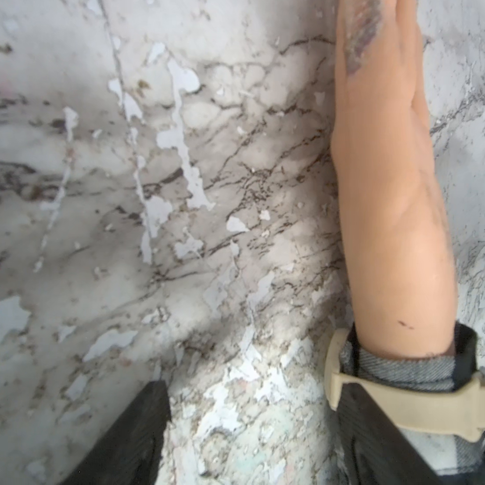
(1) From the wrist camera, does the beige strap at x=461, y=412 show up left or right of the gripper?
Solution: Right
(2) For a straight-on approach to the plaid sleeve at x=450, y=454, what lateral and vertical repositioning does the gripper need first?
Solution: 7.7 centimetres right, then 3.6 centimetres down
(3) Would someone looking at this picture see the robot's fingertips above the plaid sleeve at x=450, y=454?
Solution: Yes
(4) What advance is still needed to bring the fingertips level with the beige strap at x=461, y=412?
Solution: 0.6 centimetres
